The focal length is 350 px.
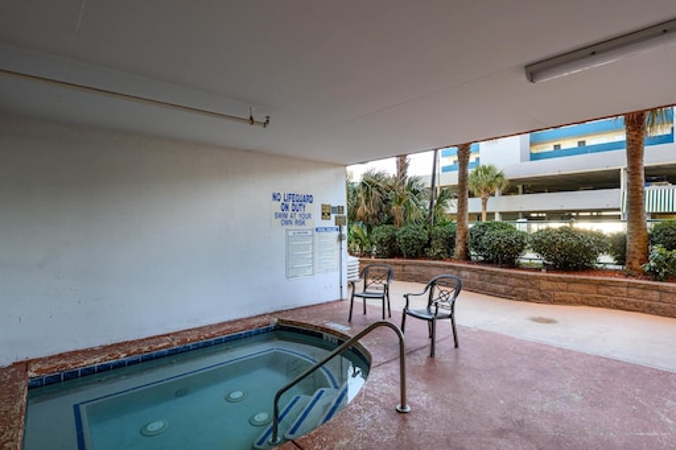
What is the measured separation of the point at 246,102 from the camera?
341cm

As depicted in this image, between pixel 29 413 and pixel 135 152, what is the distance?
114 inches

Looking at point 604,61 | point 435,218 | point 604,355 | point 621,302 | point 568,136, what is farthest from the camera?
point 568,136

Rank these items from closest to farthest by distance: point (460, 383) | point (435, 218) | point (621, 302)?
point (460, 383) < point (621, 302) < point (435, 218)

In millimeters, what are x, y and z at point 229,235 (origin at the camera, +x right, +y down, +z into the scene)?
(-1593, 164, 5198)

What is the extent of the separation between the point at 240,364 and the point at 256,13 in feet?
12.1

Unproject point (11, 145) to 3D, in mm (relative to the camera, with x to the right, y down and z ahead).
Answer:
(-3337, -805, 3750)

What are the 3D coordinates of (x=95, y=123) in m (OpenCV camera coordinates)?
(-2.69, -1.13, 4.04)

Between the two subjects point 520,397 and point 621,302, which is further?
point 621,302

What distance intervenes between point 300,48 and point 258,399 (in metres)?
3.21

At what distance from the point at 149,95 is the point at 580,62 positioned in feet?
11.6

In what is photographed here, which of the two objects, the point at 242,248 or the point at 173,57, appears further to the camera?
the point at 242,248

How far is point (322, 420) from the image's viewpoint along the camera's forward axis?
2.98 m

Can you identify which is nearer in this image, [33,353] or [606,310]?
[33,353]

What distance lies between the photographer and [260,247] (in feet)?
18.0

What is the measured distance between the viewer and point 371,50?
8.04 ft

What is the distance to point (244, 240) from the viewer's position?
17.5ft

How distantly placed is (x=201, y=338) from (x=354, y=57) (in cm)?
376

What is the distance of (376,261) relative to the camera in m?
8.96

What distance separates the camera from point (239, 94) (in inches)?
127

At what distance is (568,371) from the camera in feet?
10.3

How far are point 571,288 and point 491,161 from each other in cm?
1519

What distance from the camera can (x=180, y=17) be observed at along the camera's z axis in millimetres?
2102
